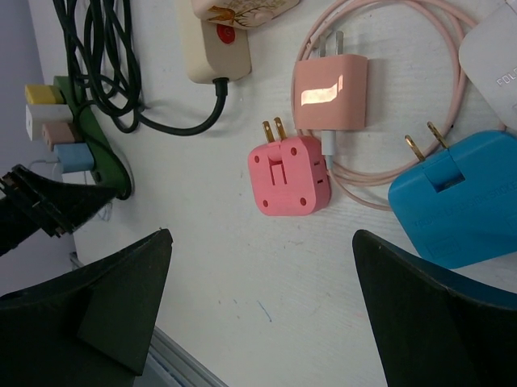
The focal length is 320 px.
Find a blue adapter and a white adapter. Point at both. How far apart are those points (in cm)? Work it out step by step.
Blue adapter: at (453, 203), depth ~ 15.5 cm
White adapter: at (216, 48), depth ~ 23.0 cm
Offset across the image ~ 17.0 cm
Depth offset = 23.0 - 15.5 = 7.5 cm
Straight-line distance = sqrt(offset across the image**2 + depth offset**2) = sqrt(17.0**2 + 7.5**2) = 18.6 cm
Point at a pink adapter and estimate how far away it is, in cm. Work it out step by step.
Position in the image: (287, 169)
Edges: (276, 119), (297, 215)
Size in the image = sqrt((297 - 276)**2 + (215 - 119)**2) = 98 px
Actual size ~ 7.2 cm
Distance = focal length * actual size / size in the image = 320 * 7.2 / 98 = 23.5 cm
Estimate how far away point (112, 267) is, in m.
0.10
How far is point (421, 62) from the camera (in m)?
0.17
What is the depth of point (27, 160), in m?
0.71
